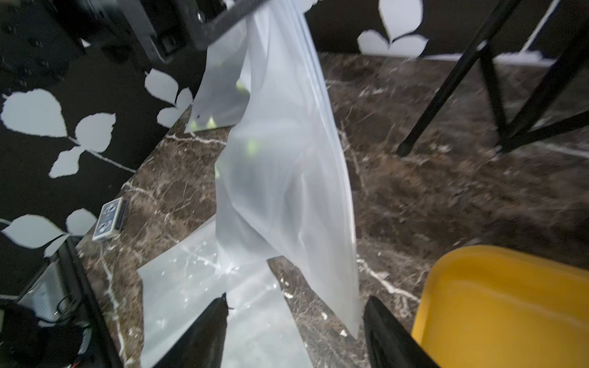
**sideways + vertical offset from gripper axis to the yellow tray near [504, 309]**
About 22 cm right and 11 cm down.

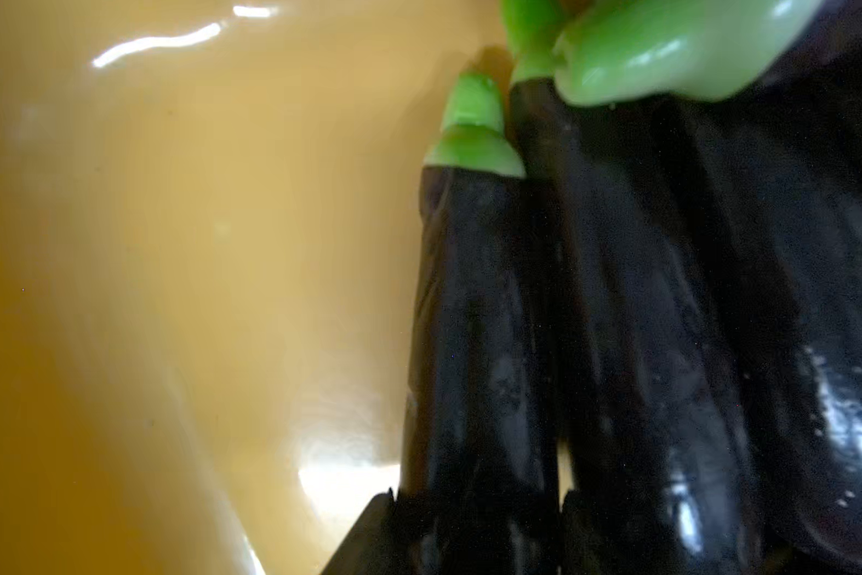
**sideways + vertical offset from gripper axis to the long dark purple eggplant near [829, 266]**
About 6 cm right and 6 cm up.

